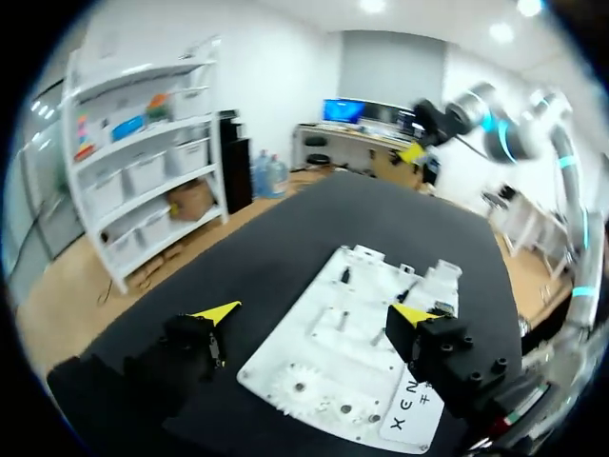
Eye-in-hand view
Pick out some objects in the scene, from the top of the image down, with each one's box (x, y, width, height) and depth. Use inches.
white storage bin: [171, 88, 38, 32], 38.1 in
computer monitor: [324, 100, 40, 24], 101.5 in
black cabinet: [220, 119, 33, 95], 60.0 in
wooden desk: [293, 125, 129, 64], 60.5 in
white storage bin: [174, 138, 35, 36], 43.7 in
large water bottle: [252, 149, 17, 49], 77.3 in
cardboard box: [372, 150, 50, 39], 60.4 in
large water bottle: [266, 154, 22, 44], 77.3 in
cardboard box: [167, 180, 48, 41], 49.6 in
white storage bin: [139, 207, 32, 40], 43.0 in
white plastic board: [238, 246, 205, 208], 8.0 in
white gear: [272, 364, 55, 54], 5.9 in

